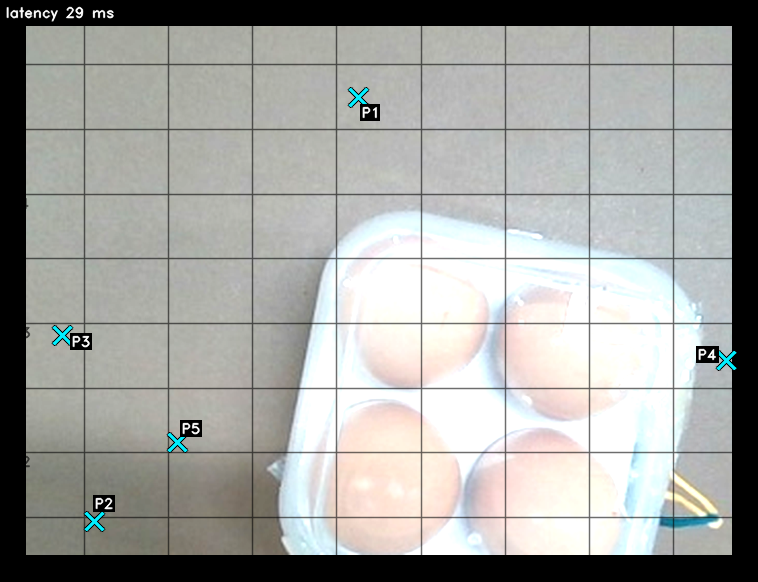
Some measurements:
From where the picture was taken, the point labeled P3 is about 254 mm away.
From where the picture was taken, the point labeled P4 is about 261 mm away.
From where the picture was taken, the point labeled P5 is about 253 mm away.
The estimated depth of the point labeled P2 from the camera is 250 mm.
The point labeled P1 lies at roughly 264 mm from the camera.
